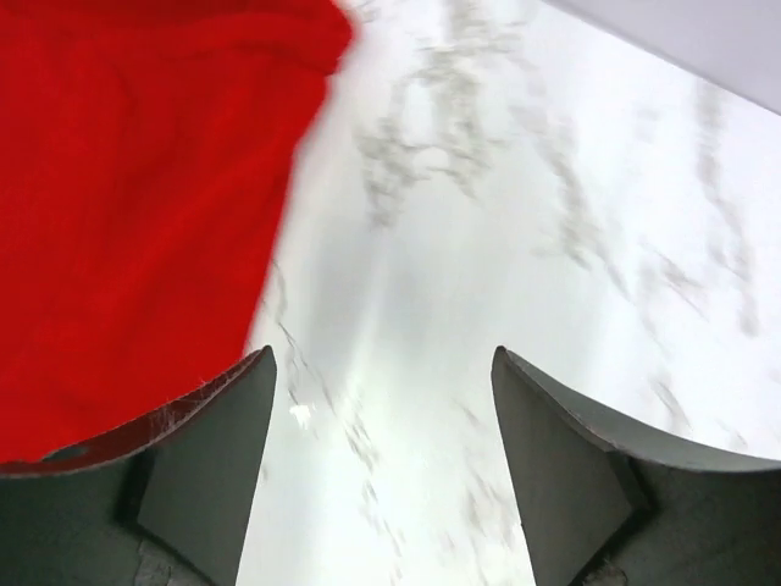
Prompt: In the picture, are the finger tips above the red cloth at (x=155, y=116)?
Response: No.

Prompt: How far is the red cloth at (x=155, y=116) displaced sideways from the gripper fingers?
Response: From here, 9 centimeters left.

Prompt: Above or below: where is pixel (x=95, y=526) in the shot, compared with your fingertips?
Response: In the shot, pixel (x=95, y=526) is below the fingertips.

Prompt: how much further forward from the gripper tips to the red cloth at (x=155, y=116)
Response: Around 10 centimeters forward.

